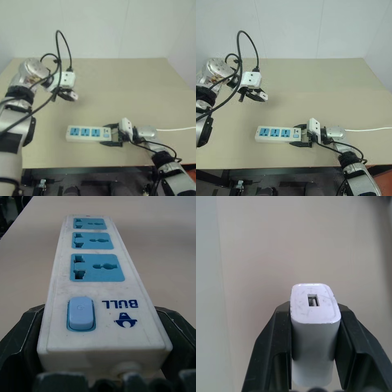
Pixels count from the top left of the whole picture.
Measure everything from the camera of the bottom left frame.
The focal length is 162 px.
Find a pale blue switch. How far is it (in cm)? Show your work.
Pixel: (81, 315)
Endpoints: (67, 314), (94, 314)
Apparent span = 94 - 67 = 27 px
Actual span ≈ 1.1 cm
Distance = focal length × actual span / apparent span = 162 × 1.1 / 27 = 6.6 cm
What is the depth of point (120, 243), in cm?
13.0
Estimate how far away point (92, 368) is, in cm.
6.5
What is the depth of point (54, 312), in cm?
7.3
